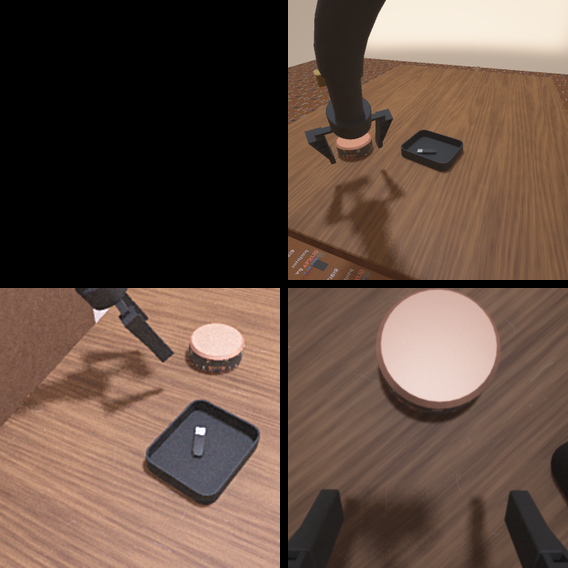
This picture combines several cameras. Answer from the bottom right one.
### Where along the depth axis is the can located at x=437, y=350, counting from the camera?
About 16.5 cm from the camera.

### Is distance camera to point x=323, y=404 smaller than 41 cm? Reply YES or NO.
YES.

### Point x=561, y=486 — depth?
Somewhere near 19.5 cm.

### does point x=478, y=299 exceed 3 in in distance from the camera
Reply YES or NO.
YES.

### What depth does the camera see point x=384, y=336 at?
It's roughly 16.4 cm from the lens.

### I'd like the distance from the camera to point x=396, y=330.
That's 16.5 cm.

